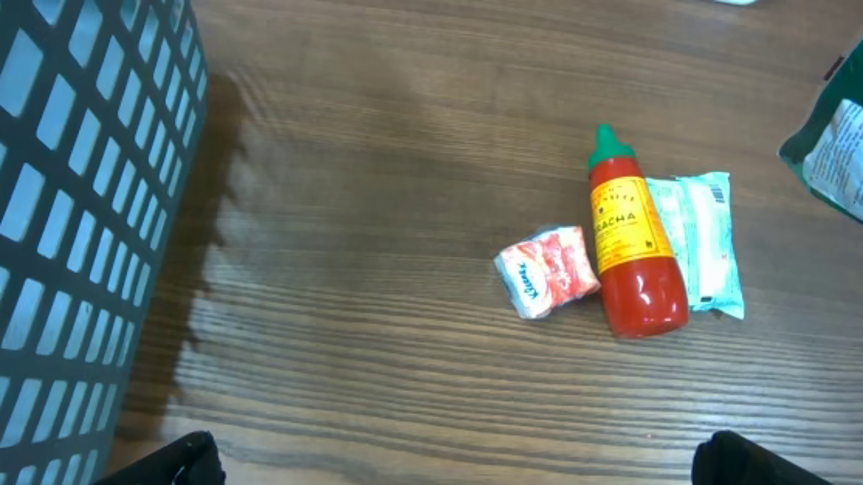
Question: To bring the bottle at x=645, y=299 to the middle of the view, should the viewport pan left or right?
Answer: right

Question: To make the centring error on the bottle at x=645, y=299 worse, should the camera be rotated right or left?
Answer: left

